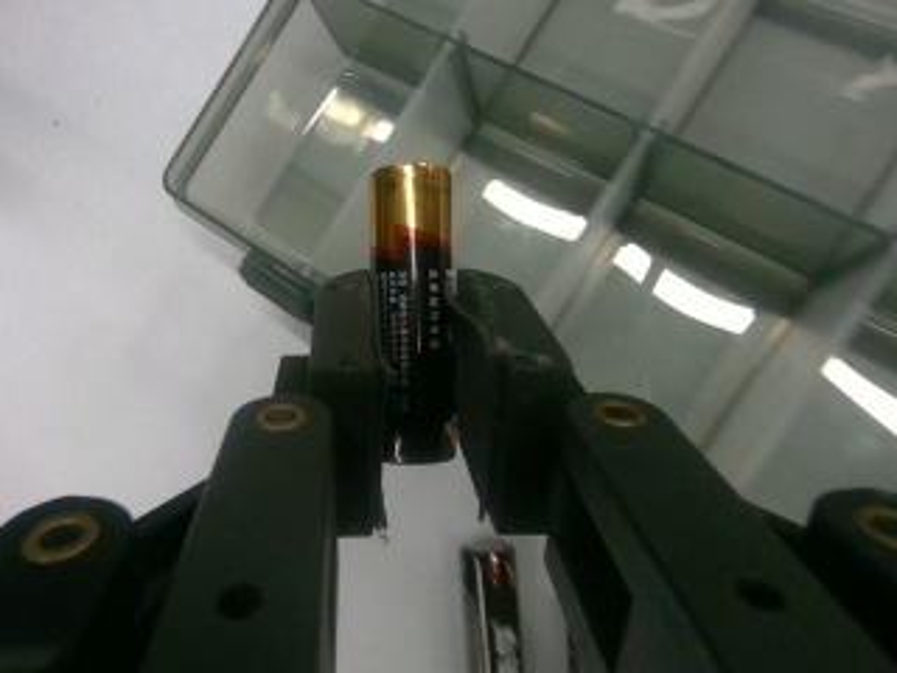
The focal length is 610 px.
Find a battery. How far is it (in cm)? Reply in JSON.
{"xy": [407, 186], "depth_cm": 9.1}
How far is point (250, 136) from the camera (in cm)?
16.6
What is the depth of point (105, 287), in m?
0.207
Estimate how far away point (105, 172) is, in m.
0.213
